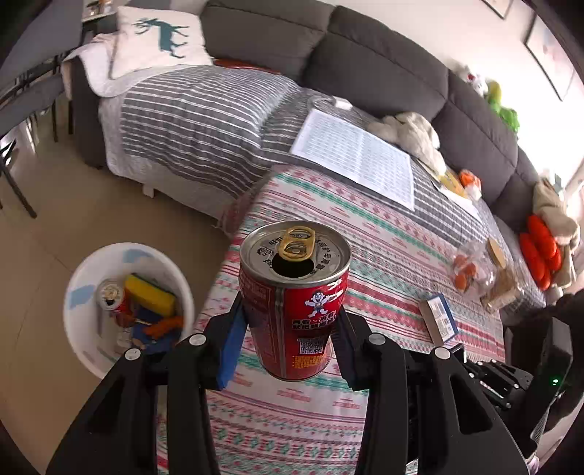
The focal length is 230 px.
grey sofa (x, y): column 365, row 73
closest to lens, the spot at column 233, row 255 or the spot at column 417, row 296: the spot at column 233, row 255
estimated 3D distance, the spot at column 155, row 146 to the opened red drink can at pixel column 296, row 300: 598 mm
